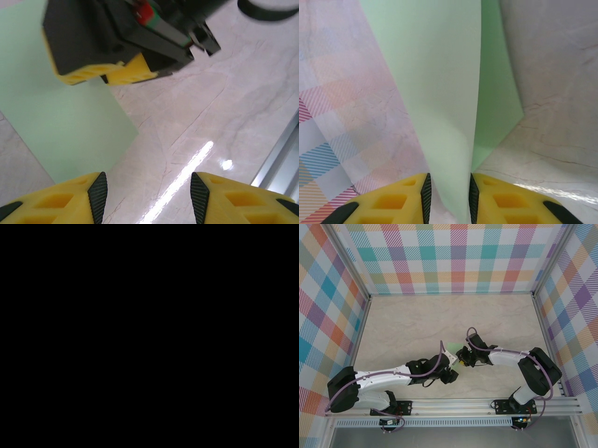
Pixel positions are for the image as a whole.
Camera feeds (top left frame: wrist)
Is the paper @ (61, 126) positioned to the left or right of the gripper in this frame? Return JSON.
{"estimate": "left"}
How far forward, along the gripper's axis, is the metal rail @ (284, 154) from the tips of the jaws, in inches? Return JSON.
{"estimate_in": 4.3}
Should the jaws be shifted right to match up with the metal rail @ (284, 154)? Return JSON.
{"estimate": true}
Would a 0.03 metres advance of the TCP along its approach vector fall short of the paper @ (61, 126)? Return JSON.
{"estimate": true}
